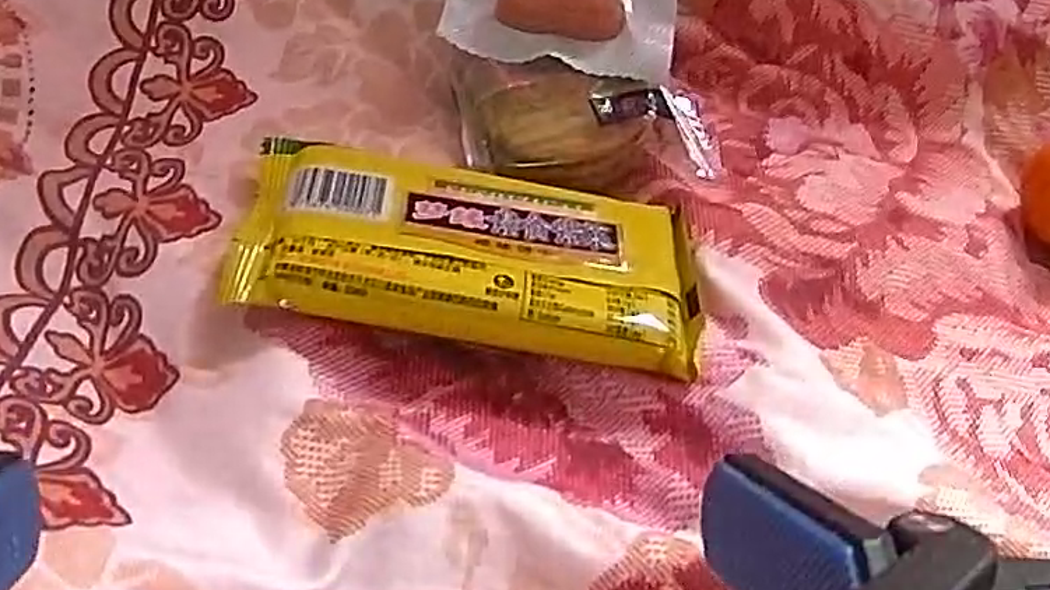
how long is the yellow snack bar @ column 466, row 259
11.3 cm
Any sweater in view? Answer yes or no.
no
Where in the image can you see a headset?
not found
